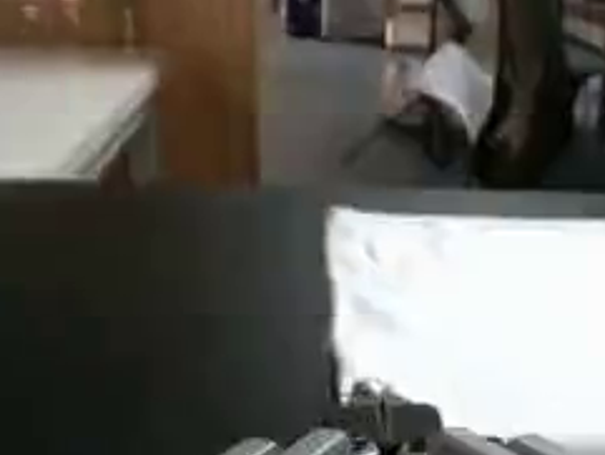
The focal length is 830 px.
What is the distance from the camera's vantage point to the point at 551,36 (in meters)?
1.64

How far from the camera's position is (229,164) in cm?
111.4

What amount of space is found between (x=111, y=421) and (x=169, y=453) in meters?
0.03

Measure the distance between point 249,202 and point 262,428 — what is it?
241mm

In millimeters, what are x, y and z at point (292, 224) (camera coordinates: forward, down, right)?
(505, -2, -5)

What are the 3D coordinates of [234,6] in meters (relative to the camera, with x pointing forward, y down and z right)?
(1.026, -0.273, -0.082)

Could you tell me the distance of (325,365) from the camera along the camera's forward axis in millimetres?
358

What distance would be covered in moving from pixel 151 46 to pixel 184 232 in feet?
2.55

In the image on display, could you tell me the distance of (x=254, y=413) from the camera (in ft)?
1.07

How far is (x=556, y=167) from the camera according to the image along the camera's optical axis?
1.64m

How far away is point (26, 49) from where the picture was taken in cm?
119.2

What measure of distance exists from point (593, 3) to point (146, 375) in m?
2.37

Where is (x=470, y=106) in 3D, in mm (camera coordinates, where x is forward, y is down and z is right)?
(3619, -532, 747)

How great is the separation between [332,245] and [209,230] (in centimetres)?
8.4

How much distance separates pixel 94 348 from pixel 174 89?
2.737 feet

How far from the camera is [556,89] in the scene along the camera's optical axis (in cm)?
162.5

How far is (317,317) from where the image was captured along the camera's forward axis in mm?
398

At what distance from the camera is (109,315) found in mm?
399
